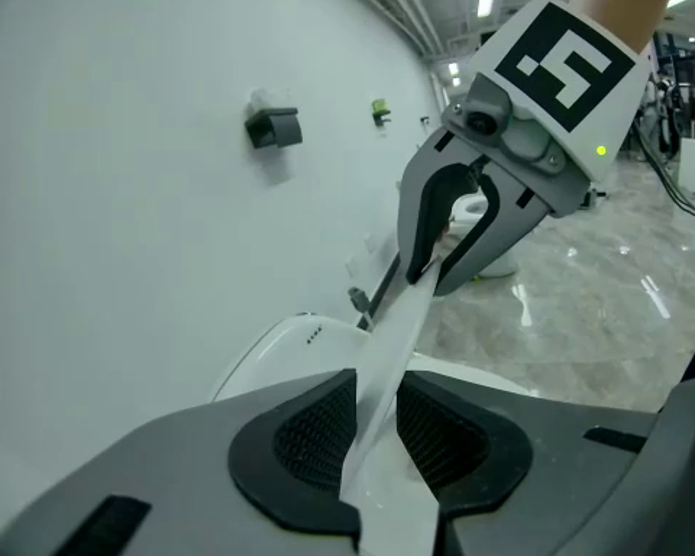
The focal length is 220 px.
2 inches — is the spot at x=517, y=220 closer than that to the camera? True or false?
False.
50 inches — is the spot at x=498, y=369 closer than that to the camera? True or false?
True.
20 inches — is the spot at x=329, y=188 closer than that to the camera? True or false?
False.
